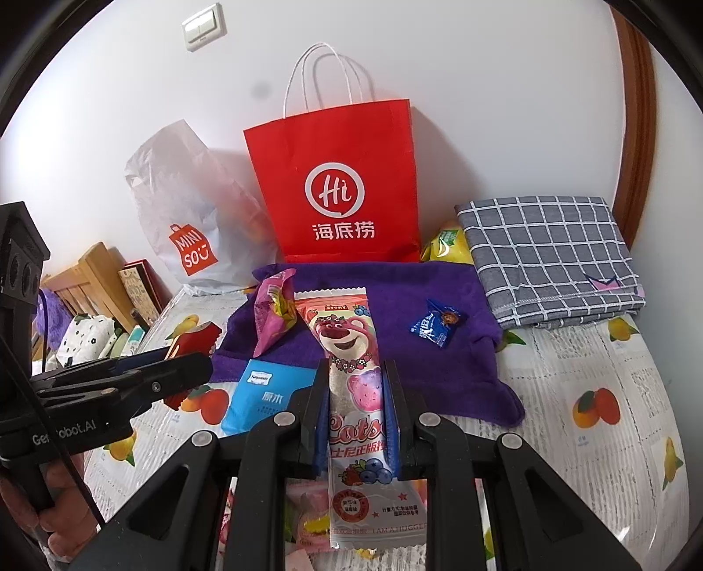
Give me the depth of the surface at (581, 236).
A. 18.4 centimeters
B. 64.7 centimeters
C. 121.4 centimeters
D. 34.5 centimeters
D. 34.5 centimeters
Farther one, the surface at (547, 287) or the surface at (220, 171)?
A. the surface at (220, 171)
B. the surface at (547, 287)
A. the surface at (220, 171)
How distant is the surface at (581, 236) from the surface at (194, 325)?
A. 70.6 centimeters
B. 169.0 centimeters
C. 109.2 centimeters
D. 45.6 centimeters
A. 70.6 centimeters
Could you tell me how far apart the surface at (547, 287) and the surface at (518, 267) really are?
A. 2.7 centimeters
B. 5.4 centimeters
B. 5.4 centimeters
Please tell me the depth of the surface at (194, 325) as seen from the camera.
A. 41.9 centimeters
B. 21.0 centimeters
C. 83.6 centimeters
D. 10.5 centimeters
A. 41.9 centimeters
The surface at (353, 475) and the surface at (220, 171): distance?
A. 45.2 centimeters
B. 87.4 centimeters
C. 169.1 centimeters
A. 45.2 centimeters
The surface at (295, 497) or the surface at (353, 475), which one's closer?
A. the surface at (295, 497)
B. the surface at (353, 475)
B. the surface at (353, 475)
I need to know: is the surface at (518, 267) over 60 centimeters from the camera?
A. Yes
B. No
B. No
